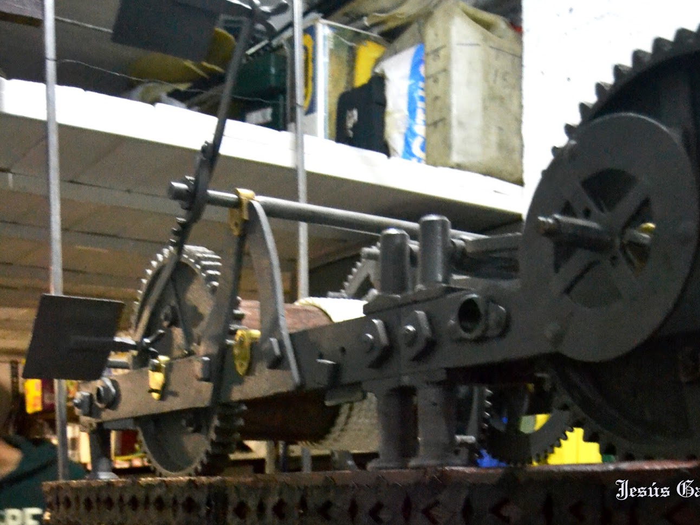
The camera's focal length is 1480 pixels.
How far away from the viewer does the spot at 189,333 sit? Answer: 89.2in.
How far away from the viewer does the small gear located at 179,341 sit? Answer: 90.5in.
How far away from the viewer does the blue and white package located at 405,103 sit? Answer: 162.3in.
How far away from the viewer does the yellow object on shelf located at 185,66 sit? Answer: 166.7in.
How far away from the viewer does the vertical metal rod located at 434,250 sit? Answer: 72.1in.
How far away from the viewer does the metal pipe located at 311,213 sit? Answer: 88.0in.
